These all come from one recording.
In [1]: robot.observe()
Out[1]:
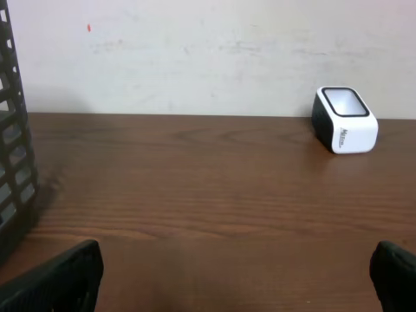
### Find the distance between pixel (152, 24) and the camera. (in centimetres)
53.1 centimeters

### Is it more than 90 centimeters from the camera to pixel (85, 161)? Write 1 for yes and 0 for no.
0

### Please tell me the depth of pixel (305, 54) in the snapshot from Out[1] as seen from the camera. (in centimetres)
55.4 centimeters

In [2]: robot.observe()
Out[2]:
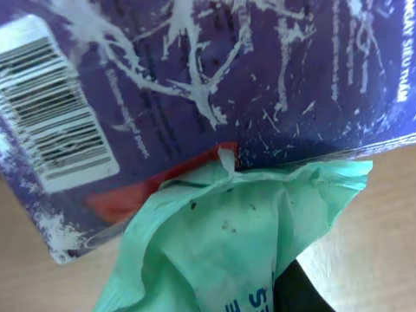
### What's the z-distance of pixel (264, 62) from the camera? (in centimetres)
6.9 centimeters

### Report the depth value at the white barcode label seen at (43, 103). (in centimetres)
7.5 centimeters

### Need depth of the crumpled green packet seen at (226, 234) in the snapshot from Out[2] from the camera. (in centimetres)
6.9 centimeters

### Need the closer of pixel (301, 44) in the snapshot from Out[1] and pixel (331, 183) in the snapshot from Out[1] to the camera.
Pixel (331, 183) in the snapshot from Out[1]

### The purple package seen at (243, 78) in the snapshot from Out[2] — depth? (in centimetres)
7.1 centimeters

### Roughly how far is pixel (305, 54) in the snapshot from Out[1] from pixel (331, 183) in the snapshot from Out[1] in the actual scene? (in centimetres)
28.7 centimeters

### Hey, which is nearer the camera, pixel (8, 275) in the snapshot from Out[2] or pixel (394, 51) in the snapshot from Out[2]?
Pixel (394, 51) in the snapshot from Out[2]

